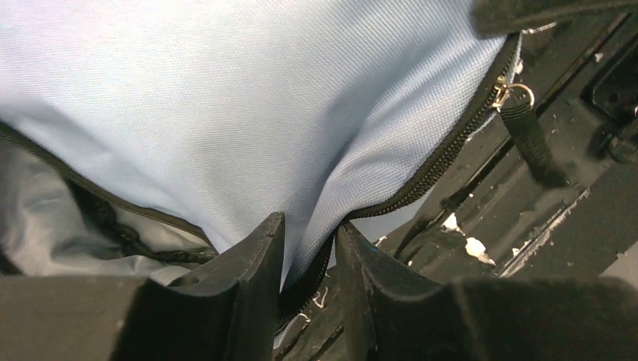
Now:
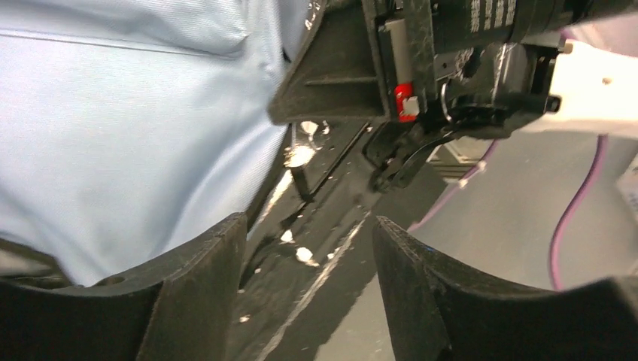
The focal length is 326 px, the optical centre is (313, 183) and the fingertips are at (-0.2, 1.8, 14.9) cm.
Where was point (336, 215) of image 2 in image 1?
[528, 194]
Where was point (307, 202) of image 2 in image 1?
[482, 176]
